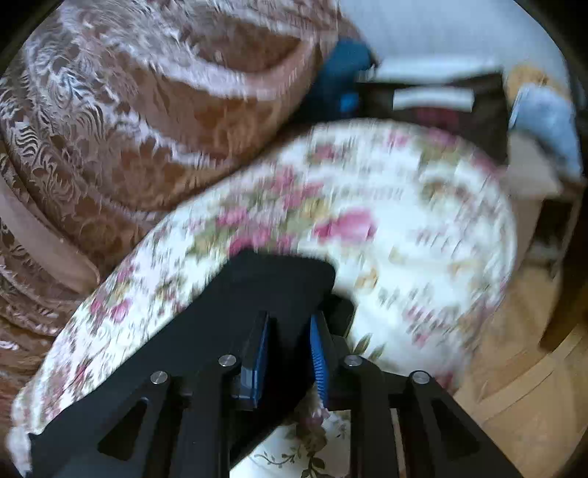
Q: Where in the image do you see the bedspread, and how far from the camera (in inches)? Not visible? Then just say "not visible".
A: (404, 239), 7 inches
